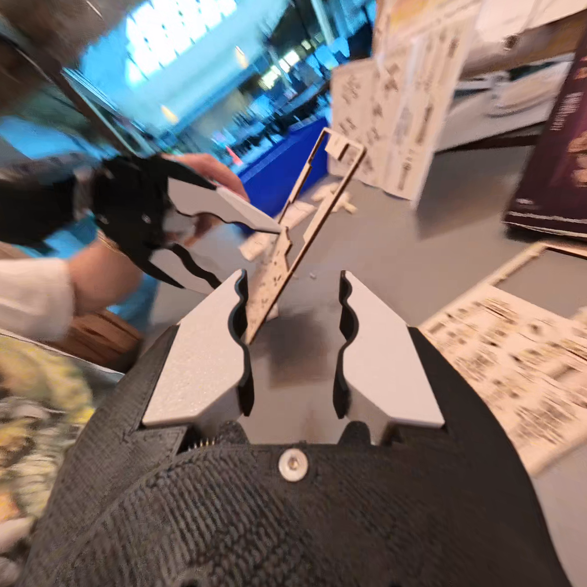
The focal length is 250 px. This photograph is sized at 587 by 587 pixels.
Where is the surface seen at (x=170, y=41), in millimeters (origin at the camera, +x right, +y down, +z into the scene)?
(-2171, -4442, 4335)

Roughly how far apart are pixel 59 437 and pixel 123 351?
730 millimetres

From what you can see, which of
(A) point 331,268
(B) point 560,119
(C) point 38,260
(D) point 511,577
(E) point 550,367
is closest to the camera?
(D) point 511,577

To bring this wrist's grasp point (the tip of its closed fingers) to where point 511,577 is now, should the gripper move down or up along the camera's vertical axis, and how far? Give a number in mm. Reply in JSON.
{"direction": "down", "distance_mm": 57}

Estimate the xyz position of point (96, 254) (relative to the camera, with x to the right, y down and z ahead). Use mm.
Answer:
(-289, -57, 362)

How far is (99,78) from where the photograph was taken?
4.29m

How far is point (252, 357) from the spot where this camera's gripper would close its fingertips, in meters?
0.15

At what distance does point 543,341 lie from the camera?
0.460 ft

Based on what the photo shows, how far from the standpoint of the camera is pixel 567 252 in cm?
16.8

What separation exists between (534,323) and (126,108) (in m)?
6.82

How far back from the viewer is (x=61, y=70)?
3644 millimetres

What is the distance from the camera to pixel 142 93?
15.496 feet

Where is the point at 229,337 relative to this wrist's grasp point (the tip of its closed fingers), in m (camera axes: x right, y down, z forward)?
(-0.022, 0.030, -0.067)

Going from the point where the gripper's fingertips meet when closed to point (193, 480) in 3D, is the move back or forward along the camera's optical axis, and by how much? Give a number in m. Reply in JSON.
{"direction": "back", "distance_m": 0.105}

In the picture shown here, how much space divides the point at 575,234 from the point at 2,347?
572 mm

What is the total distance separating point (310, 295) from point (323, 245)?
10.1 centimetres

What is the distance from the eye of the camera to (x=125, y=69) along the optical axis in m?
4.40

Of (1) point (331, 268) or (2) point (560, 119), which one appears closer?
(2) point (560, 119)

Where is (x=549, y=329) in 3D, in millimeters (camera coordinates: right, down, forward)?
(148, 21, 143)

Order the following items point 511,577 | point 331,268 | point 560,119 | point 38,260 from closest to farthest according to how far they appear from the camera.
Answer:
point 511,577 → point 560,119 → point 331,268 → point 38,260

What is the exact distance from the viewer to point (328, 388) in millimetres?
195

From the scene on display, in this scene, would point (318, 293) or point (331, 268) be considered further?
point (331, 268)

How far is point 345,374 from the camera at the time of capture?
0.239ft

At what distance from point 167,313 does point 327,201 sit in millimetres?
471

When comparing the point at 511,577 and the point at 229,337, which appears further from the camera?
the point at 229,337

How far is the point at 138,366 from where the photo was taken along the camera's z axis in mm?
75

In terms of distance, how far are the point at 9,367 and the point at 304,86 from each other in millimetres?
5114
